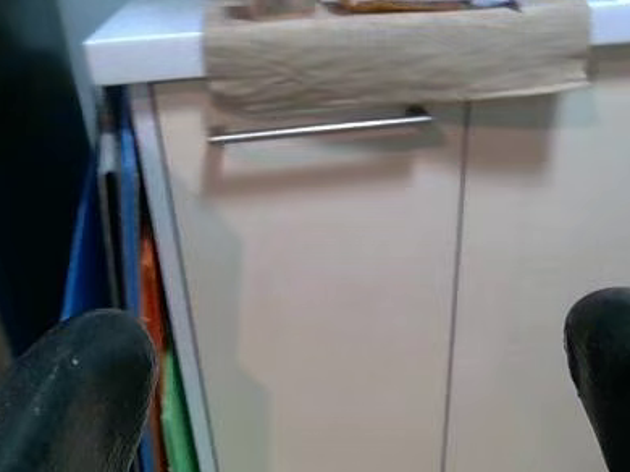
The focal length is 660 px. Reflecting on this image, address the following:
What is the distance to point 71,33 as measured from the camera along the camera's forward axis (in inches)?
39.09

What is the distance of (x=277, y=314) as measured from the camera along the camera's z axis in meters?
0.665

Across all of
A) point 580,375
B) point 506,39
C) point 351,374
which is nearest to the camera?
point 580,375

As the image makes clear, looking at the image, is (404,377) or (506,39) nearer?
(506,39)

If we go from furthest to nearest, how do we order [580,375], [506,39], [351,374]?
[351,374], [506,39], [580,375]

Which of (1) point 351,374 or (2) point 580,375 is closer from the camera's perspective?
(2) point 580,375

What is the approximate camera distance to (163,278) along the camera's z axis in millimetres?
627

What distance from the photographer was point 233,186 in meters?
0.596

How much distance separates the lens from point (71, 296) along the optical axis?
0.522 m

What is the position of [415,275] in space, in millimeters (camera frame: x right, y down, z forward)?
(102, 42, 671)

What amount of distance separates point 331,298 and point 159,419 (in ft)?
0.673

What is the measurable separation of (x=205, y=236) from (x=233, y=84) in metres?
0.148

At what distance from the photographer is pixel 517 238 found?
669 mm

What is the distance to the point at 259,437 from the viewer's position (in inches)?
28.95

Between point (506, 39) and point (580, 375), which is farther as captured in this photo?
point (506, 39)

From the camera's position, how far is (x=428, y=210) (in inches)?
25.22

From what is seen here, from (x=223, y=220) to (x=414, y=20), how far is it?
240 mm

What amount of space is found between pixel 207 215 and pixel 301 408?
0.257m

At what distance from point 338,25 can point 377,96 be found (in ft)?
0.214

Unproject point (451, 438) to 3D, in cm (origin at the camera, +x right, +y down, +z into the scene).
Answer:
(16.4, 24.5, 78.3)

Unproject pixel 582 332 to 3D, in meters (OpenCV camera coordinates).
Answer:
(0.039, 0.014, 0.096)

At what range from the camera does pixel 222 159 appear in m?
0.583

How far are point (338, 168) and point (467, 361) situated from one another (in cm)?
28.1
